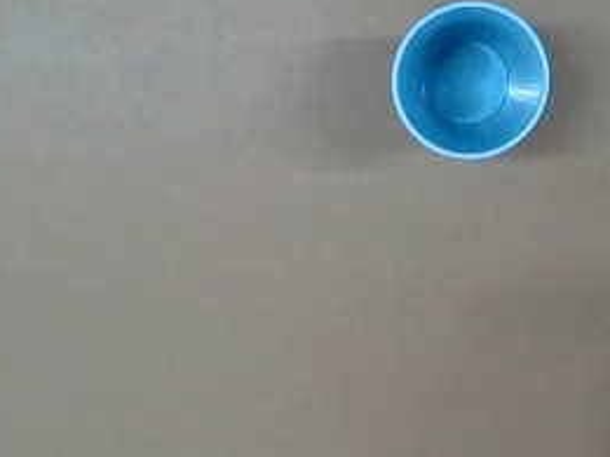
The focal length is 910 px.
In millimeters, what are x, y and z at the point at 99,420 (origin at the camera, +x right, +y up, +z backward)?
(-139, -132, -641)

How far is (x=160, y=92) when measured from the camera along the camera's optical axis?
1.970 ft

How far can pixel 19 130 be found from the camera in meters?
0.617

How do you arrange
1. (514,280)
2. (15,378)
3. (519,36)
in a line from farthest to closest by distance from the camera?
(15,378), (514,280), (519,36)

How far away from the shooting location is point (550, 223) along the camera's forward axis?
579 mm

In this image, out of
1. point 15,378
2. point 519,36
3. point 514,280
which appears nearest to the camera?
point 519,36

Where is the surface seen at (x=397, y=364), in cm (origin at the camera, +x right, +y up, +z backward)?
(6.3, -9.1, -60.7)

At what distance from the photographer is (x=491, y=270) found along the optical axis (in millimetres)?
589

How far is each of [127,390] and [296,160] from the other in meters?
0.196

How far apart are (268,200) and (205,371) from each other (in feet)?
0.411

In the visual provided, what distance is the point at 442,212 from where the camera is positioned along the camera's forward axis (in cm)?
58.7

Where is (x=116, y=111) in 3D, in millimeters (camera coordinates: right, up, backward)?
(-122, 77, -606)

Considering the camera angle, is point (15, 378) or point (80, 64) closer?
point (80, 64)

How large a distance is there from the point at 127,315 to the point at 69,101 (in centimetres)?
14.6

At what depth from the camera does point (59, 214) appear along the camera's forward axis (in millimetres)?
622

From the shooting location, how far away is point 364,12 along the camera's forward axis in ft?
1.886

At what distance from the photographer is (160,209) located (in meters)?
0.612

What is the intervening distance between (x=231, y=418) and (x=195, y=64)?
238mm

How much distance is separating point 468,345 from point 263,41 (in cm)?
24.0

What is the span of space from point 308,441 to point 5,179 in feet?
0.879

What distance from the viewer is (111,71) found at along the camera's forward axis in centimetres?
60.3

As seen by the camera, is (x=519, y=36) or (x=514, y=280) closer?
(x=519, y=36)
